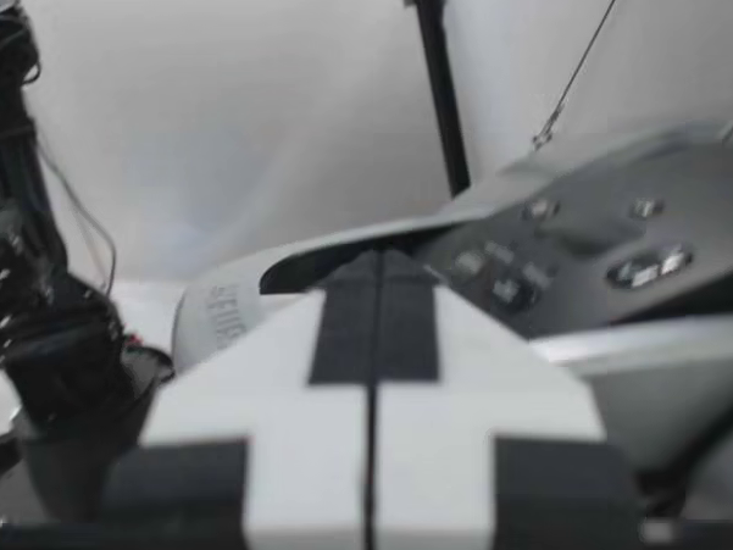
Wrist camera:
The surface at (206, 246) is at a depth of 36 inches.
From where the picture was taken, the surface at (125, 26) is about 32 inches away.
Measured from the camera, the surface at (188, 259) is 37 inches away.
Between the surface at (195, 271) and the surface at (701, 40), the one more in the foreground is the surface at (701, 40).
Looking through the camera, the surface at (677, 22) is about 21 inches away.
The distance between the lens and the surface at (92, 89) is 33 inches.
From the surface at (206, 246) to the surface at (92, 89) it is 8 inches.
